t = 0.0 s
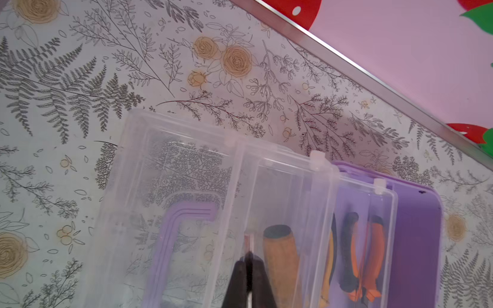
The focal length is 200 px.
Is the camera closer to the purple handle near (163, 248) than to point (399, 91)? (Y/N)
Y

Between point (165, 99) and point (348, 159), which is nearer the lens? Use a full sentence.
Between point (165, 99) and point (348, 159), the nearer to the camera turns out to be point (165, 99).

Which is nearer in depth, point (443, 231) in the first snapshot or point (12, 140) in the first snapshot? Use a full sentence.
Of the two, point (443, 231) in the first snapshot and point (12, 140) in the first snapshot, the one nearest the camera is point (12, 140) in the first snapshot.

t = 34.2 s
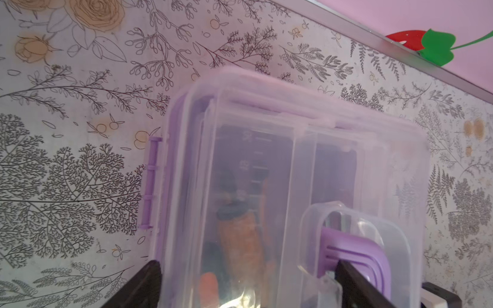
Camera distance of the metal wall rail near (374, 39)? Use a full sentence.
Measured from the camera, the metal wall rail near (374, 39) is 290 millimeters away.

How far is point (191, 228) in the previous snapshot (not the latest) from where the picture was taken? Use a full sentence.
Measured from the camera, point (191, 228) in the previous snapshot (not the latest) is 229 millimeters away.

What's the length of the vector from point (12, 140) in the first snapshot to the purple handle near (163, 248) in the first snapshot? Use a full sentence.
Going straight from point (12, 140) in the first snapshot to the purple handle near (163, 248) in the first snapshot covers 180 millimeters.

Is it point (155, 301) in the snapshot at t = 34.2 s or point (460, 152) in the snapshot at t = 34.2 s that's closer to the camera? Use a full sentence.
From the camera's viewpoint, the closer of point (155, 301) in the snapshot at t = 34.2 s and point (460, 152) in the snapshot at t = 34.2 s is point (155, 301) in the snapshot at t = 34.2 s.

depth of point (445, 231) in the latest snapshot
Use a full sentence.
The z-distance from the camera to point (445, 231) in the latest snapshot is 337 millimeters.

